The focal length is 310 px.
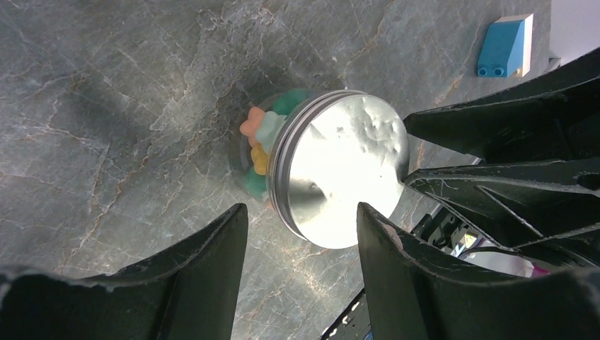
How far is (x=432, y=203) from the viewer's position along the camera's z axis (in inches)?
14.14

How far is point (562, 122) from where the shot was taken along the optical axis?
17.6cm

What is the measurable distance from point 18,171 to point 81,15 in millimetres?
73

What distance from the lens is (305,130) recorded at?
13.5 cm

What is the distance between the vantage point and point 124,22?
141mm

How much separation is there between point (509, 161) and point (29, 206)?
26.9 centimetres

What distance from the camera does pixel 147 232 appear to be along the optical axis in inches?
6.73

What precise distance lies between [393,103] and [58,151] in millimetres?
238

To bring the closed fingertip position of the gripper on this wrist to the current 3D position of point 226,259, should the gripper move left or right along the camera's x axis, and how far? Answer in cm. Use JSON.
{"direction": "left", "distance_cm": 2.6}

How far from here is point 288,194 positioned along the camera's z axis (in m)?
0.137

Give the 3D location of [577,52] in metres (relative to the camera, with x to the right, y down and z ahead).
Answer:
(0.430, -0.187, 0.479)

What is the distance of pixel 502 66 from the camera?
1.060ft

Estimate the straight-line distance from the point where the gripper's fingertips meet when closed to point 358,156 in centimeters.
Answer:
3.9

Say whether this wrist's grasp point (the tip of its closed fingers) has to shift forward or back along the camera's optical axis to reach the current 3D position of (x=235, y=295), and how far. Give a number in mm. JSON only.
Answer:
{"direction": "back", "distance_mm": 27}

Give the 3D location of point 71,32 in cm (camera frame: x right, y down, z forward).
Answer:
(-10.1, -5.9, 13.1)

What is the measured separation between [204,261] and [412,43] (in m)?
0.259

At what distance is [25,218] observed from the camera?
0.137 m

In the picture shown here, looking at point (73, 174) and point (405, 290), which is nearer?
point (405, 290)

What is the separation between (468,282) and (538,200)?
160mm

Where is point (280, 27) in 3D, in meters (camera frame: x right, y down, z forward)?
(-0.015, -0.089, 0.188)

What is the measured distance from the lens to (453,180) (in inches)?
6.58

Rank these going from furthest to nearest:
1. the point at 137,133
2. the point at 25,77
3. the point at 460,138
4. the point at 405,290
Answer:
the point at 460,138
the point at 137,133
the point at 25,77
the point at 405,290

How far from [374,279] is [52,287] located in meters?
0.093

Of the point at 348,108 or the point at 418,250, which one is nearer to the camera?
the point at 418,250

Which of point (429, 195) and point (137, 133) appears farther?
point (429, 195)

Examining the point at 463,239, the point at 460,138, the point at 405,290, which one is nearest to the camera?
the point at 405,290

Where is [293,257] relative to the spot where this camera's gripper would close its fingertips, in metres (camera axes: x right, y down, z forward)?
(-0.007, 0.051, 0.096)
